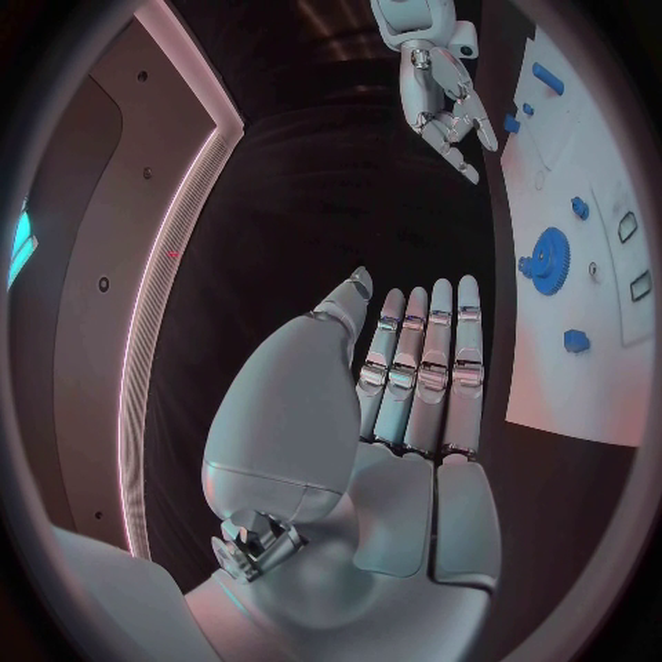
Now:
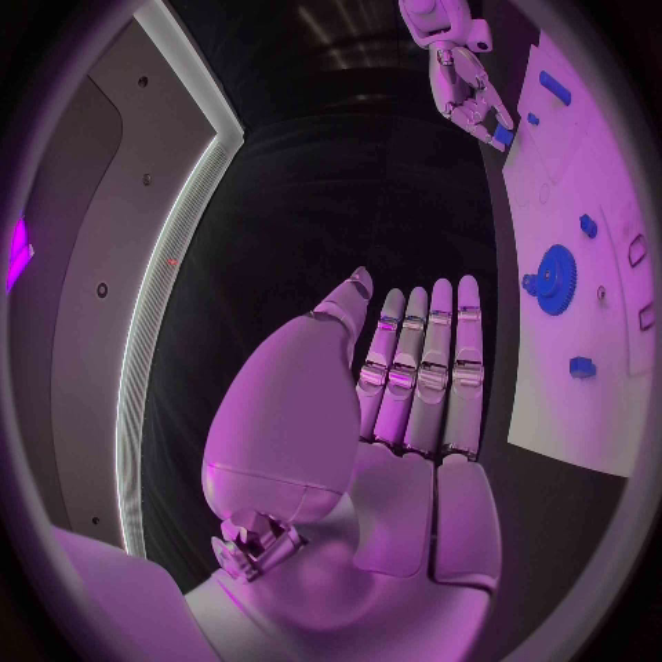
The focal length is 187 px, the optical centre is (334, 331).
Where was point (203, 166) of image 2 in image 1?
[203, 159]
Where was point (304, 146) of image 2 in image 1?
[304, 139]
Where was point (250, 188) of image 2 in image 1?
[251, 180]
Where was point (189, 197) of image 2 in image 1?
[189, 191]
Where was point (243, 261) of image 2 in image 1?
[245, 253]
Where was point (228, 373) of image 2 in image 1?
[230, 363]
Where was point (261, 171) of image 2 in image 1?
[261, 164]
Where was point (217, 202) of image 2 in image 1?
[217, 194]
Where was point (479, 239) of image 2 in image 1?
[478, 231]
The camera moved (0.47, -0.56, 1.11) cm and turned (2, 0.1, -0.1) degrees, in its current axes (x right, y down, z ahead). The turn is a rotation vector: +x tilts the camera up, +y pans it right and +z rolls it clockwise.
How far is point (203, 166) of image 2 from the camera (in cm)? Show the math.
Same point in image 1: (203, 159)
Lens distortion: too large to triangulate
Depth by eye ≈ 93.5 cm
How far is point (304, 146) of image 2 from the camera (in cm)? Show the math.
Same point in image 1: (304, 139)
Lens distortion: too large to triangulate
Depth by eye ≈ 84.2 cm
